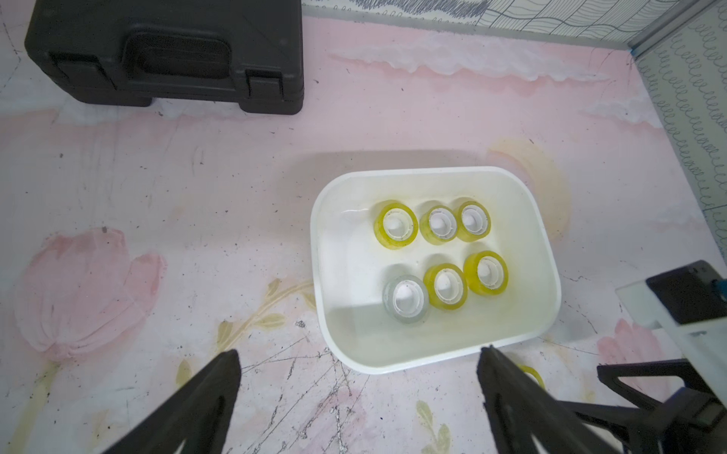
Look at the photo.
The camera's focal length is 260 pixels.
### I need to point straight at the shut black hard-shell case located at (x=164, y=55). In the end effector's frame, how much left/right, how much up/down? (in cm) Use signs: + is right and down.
[-20, -11]

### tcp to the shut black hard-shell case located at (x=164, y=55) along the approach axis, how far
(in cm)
24

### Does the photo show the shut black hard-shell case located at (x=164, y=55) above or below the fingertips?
above

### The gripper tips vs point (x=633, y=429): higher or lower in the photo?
higher

